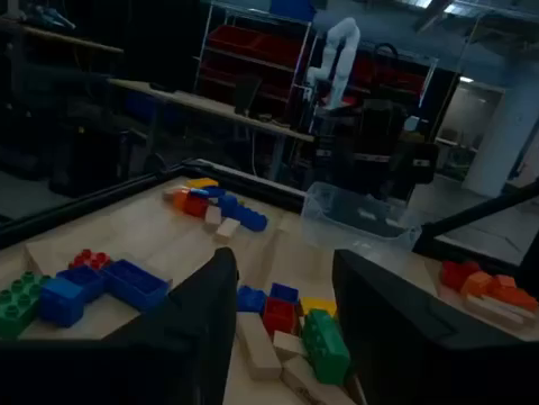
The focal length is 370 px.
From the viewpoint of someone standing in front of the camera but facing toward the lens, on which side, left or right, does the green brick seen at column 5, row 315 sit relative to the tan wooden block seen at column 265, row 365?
right
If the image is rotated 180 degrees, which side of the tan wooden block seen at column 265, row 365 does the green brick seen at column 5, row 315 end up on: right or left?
right
